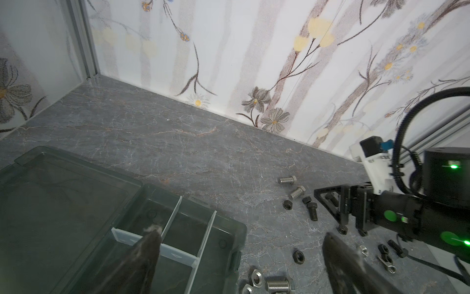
- What is the separation between the fingertips and the silver screw at (x=291, y=180)?
- 15.8 inches
- Along the tool's pointing axis, how far past the tip is the green indicator at (x=390, y=215)?
- 4.5 inches
- Is the black nut at (x=299, y=258) positioned less than 6 inches from the arm's fingertips? True or false?
- False
- Is the green indicator at (x=390, y=215) right of the gripper or left of it?
- Right
